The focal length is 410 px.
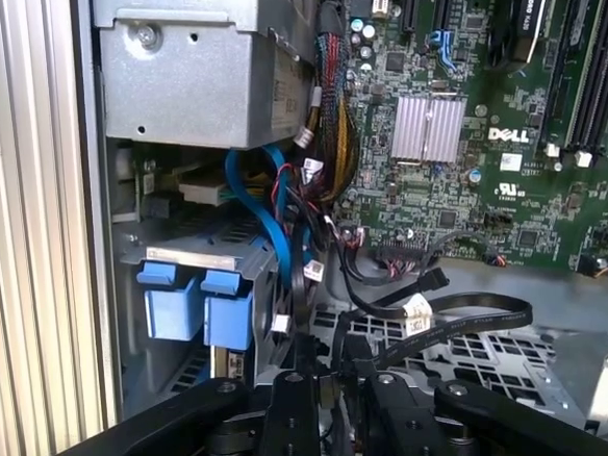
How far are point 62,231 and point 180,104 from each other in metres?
0.28

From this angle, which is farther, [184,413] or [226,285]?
[226,285]

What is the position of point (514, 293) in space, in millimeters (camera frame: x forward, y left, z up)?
(321, -164, -51)

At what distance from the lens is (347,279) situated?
1.074 ft

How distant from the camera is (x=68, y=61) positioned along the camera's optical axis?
0.518 ft

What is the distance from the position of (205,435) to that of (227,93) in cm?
11.8

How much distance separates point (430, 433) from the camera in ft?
0.29

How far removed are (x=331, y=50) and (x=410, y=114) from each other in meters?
0.09

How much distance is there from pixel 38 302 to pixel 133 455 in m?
0.40

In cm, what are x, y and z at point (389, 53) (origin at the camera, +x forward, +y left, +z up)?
(27.5, -5.7, 11.7)

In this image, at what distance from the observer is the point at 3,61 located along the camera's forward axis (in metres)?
0.34

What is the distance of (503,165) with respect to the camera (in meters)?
0.28

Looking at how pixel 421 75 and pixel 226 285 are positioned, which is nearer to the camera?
pixel 226 285

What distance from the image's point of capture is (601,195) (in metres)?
0.28

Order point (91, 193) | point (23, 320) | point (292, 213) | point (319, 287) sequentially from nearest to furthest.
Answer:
point (91, 193) → point (292, 213) → point (319, 287) → point (23, 320)

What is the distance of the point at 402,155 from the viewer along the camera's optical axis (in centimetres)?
28.8

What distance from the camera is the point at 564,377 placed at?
267 mm
